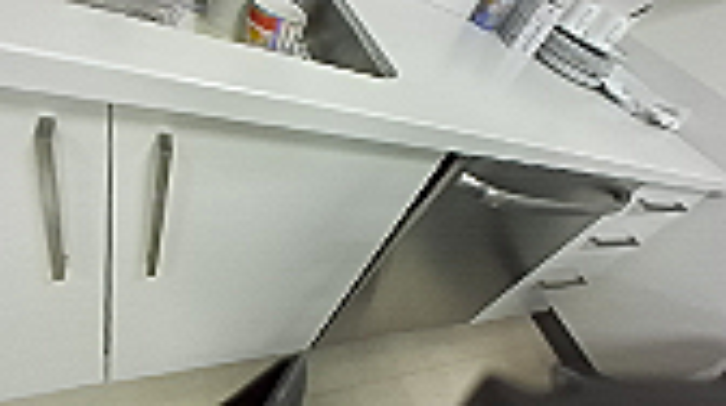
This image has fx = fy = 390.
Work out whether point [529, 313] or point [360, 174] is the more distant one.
Point [529, 313]
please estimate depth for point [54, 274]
53.3 cm
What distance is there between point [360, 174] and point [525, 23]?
80.8 cm
